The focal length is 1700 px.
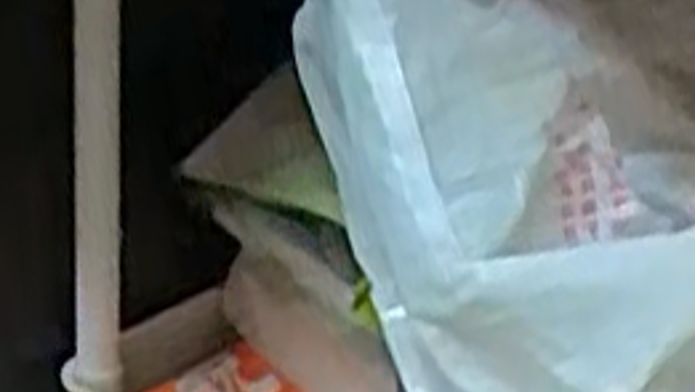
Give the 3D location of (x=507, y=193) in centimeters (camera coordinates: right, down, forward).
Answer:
(3.8, -0.1, 40.4)

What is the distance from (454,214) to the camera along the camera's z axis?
39.5 cm

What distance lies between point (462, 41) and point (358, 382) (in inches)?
8.04

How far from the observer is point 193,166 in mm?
592

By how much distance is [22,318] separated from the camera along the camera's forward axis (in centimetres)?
65.0

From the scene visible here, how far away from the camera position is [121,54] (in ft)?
1.84

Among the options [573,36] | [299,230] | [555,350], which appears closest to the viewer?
[555,350]

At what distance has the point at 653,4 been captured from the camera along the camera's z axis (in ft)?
1.76

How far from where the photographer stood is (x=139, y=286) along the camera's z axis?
25.14 inches

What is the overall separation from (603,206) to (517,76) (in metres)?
0.04

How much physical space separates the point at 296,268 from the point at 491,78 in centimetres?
20.3

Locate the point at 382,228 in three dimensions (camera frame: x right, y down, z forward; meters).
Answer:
(0.008, 0.008, 0.411)

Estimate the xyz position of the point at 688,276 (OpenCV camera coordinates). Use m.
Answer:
(0.082, 0.019, 0.411)

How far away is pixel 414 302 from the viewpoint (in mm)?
406

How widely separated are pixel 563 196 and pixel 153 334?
0.26 metres

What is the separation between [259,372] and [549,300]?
247 mm

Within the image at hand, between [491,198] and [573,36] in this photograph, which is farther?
[573,36]

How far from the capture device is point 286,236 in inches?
24.09

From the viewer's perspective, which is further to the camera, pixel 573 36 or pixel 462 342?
pixel 573 36

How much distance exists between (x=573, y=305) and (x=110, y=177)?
0.24 meters

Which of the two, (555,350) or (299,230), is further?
(299,230)

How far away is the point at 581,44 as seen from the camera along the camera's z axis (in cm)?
46.1

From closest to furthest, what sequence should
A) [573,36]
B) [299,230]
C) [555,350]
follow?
[555,350], [573,36], [299,230]
